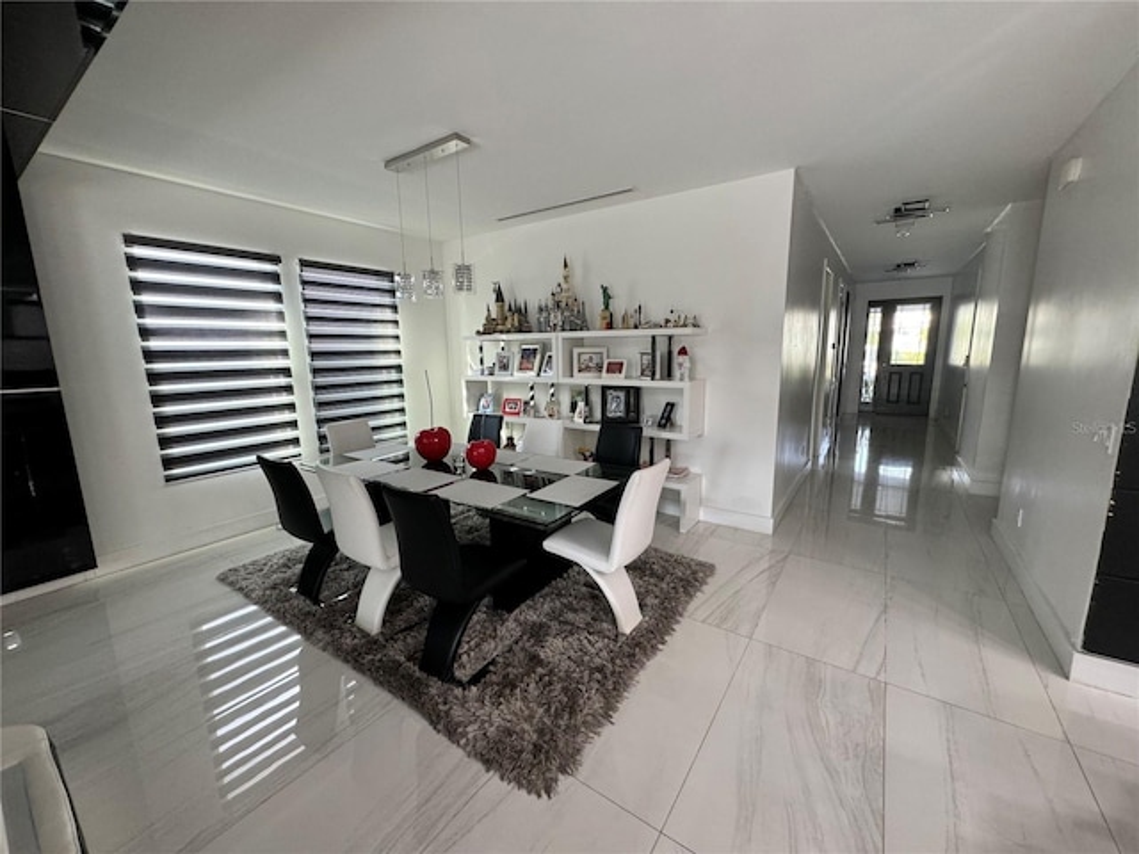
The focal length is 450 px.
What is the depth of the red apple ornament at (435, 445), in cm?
289.5
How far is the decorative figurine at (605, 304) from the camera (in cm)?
381.1
